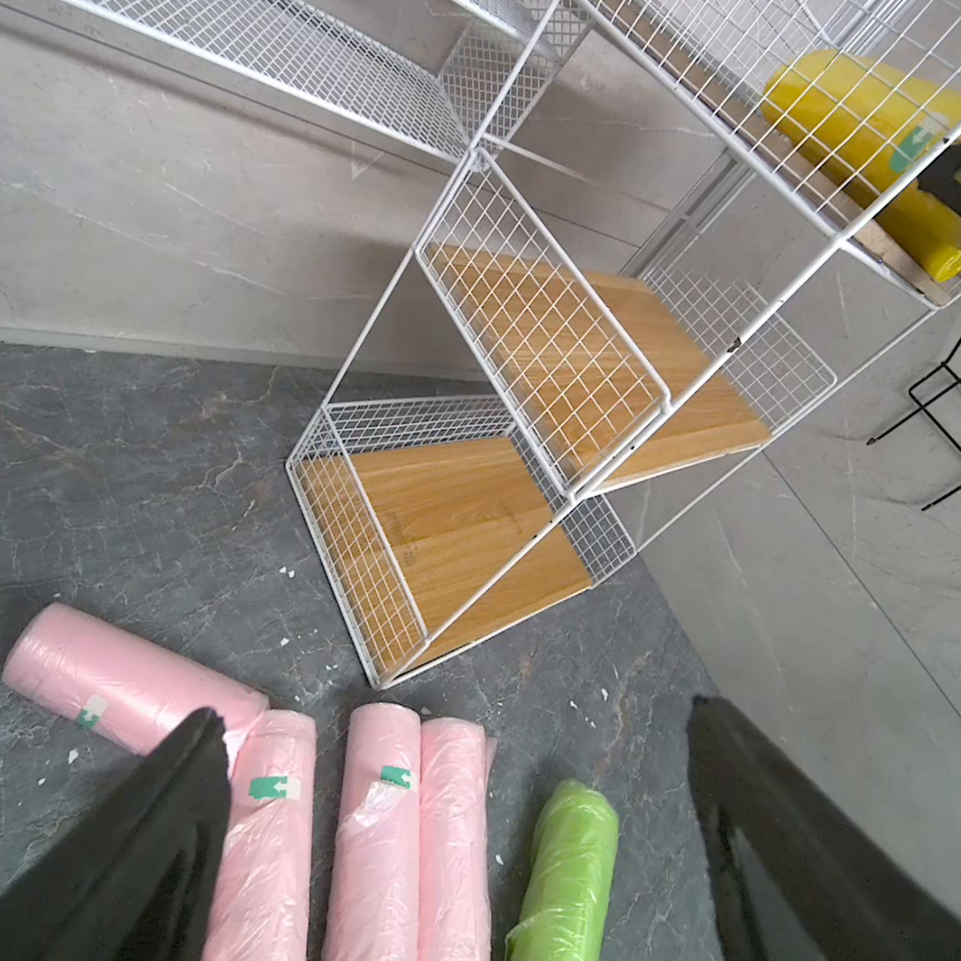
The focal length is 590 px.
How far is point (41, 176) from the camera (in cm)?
40.8
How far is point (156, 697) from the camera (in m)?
0.326
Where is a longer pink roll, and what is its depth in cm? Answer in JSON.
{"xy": [454, 911], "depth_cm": 34.4}
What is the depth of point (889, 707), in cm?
60.9
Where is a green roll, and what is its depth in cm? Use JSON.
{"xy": [589, 848], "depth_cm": 40.7}
